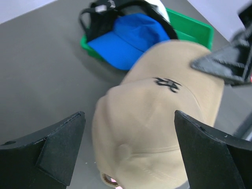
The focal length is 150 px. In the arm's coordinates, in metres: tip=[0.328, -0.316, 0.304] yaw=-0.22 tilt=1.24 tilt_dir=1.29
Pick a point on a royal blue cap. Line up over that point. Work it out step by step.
Royal blue cap: pixel (126, 39)
Spot straight below the gripper: (122, 123)
Gap right in the image ≈ 0.022 m
Gap up in the image ≈ 0.248 m
Image right, in the arm's axes = (cos(yaw), sin(yaw)) = (cos(-0.22), sin(-0.22)) = (0.976, -0.218)
Image up, in the arm's axes = (-sin(yaw), cos(yaw)) = (0.218, 0.976)
Move = gap right · image right + gap up · image up = 0.022 · (0.976, -0.218) + 0.248 · (0.218, 0.976) = (0.076, 0.237) m
New position = tip + move = (0.328, -0.316) + (0.076, 0.237) = (0.404, -0.079) m
Length of the move = √(0.076² + 0.237²) = 0.249 m
Lined up before moving (within 0.02 m)? 0.249 ≥ 0.02, so no
